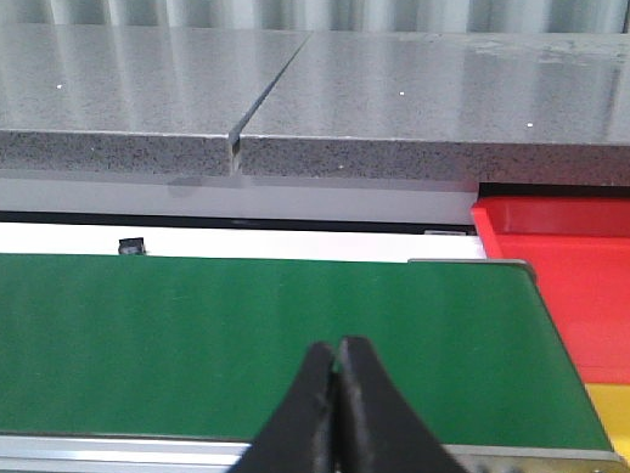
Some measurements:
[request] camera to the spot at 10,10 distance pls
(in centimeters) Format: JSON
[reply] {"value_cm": 108.7}
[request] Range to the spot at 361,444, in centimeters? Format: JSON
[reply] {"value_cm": 7.9}
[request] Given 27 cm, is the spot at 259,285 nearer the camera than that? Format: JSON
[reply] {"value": false}
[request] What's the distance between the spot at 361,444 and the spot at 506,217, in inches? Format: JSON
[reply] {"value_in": 19.3}
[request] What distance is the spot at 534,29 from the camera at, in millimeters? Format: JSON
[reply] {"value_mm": 1026}
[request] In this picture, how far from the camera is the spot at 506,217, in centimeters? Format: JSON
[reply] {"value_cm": 53.8}
